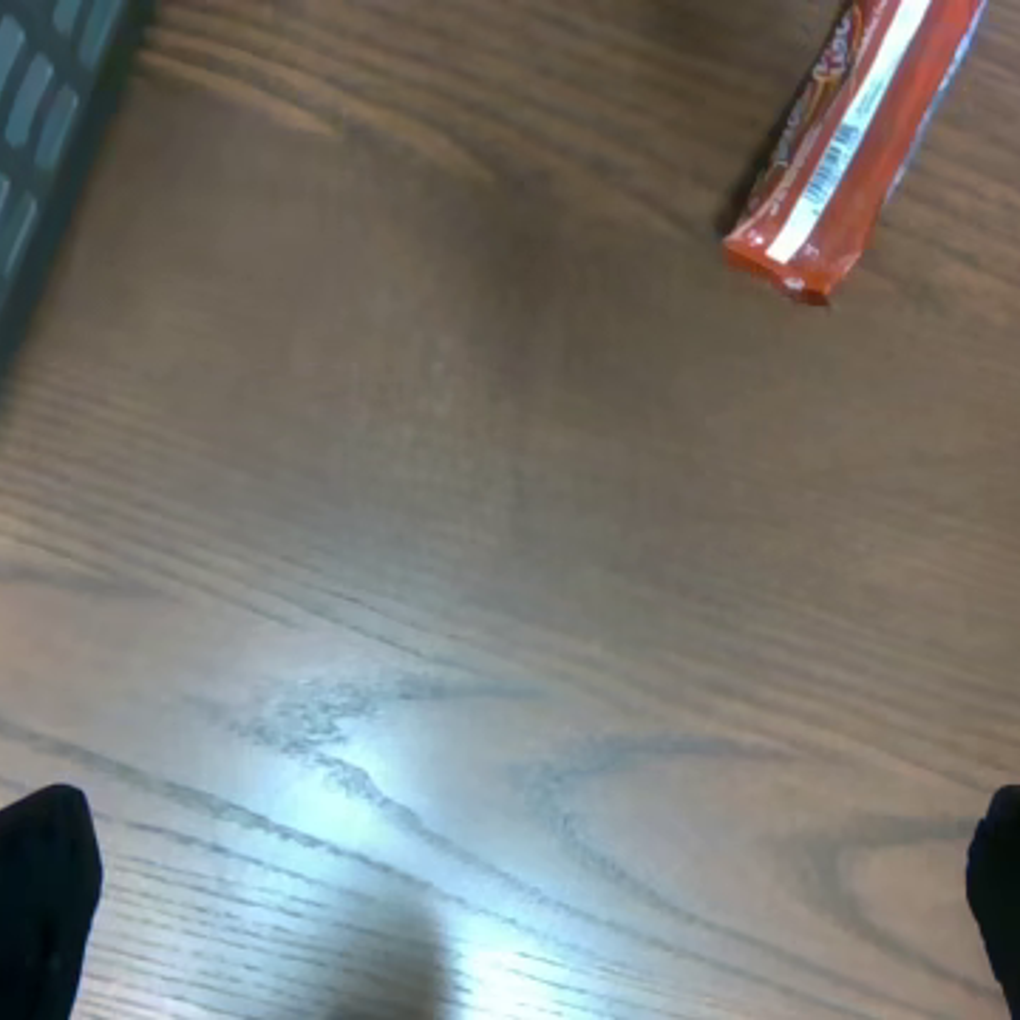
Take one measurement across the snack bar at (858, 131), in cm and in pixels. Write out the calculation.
Actual size ≈ 4.9 cm
Opposite edges: (794, 99), (910, 158)
Apparent size = √((910 − 794)² + (158 − 99)²) = 130 px
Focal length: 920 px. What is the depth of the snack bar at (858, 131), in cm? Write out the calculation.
Depth = focal length × actual size / apparent size = 920 × 4.9 / 130 = 34.7 cm
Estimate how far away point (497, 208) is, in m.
0.35
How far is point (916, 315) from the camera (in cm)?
35.8
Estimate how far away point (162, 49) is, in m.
0.34
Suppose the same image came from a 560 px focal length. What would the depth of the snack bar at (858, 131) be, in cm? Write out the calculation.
Depth = focal length × actual size / apparent size = 560 × 4.9 / 130 = 21.1 cm
